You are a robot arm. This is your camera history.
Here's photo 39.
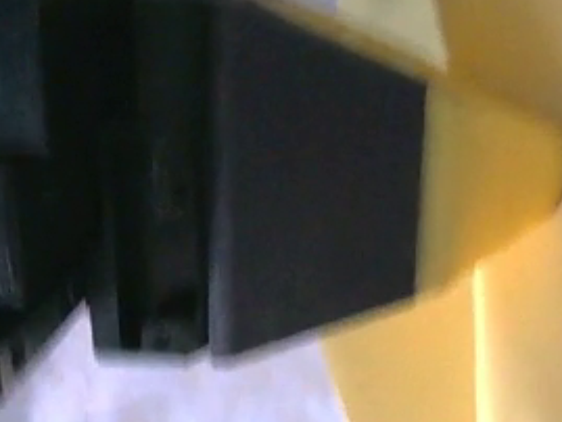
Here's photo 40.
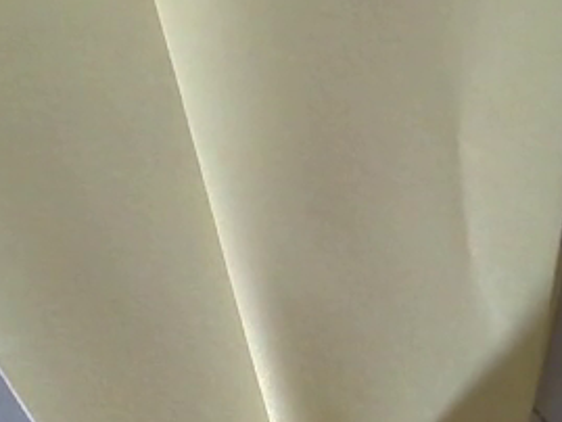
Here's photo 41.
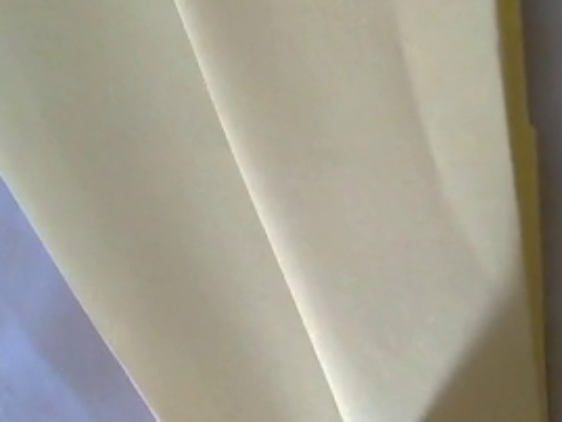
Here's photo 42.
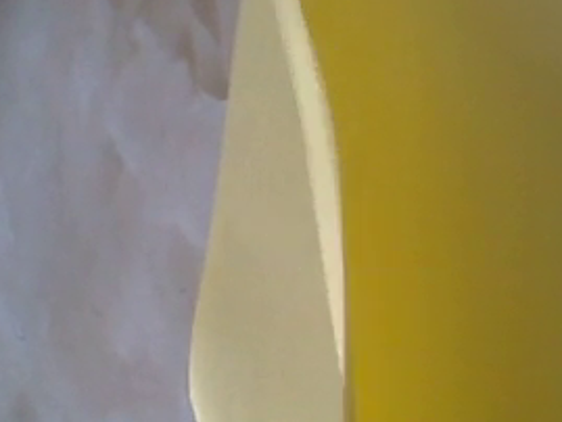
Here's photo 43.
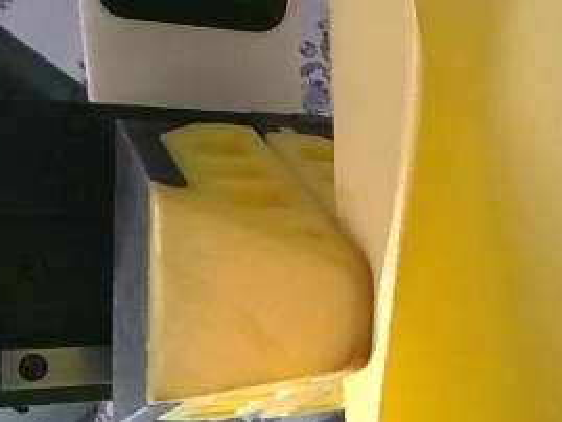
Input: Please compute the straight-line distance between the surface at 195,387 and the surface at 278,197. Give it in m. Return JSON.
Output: {"result_m": 0.032}
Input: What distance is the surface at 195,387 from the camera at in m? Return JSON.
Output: {"result_m": 0.122}
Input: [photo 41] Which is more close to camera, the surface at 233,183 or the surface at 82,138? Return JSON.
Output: {"result": "surface at 233,183"}
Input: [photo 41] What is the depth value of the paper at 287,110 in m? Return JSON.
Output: {"result_m": 0.088}
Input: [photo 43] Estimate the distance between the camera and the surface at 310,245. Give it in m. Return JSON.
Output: {"result_m": 0.116}
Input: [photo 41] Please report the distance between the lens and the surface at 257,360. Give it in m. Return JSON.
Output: {"result_m": 0.101}
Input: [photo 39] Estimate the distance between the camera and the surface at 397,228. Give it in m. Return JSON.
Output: {"result_m": 0.127}
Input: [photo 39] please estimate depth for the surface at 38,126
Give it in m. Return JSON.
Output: {"result_m": 0.107}
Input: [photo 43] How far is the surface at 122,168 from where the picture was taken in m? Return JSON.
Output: {"result_m": 0.153}
